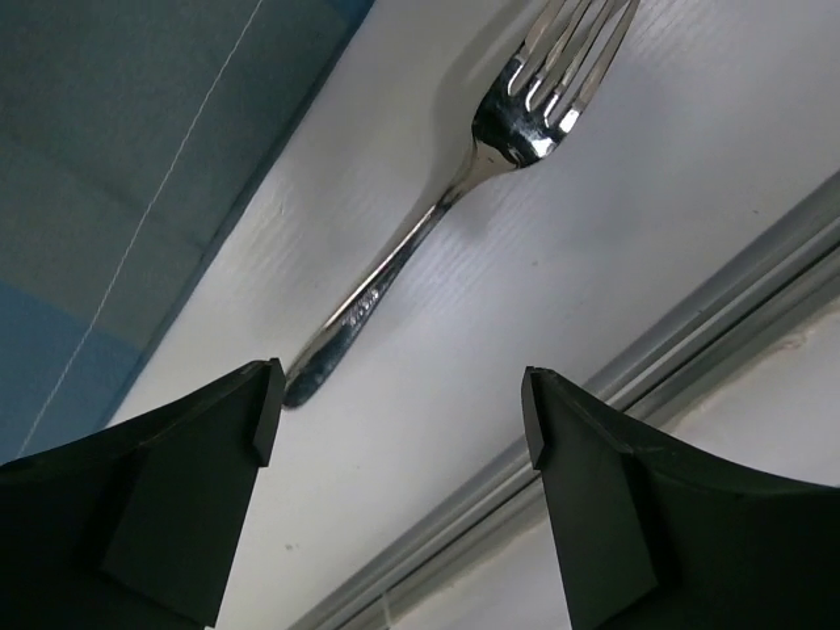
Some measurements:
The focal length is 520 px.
- How much farther forward along the tool axis is the fork than the fingertips?
- about 0.061 m
- How far is the fork laterally from where the fingertips are?
- right: 0.037 m
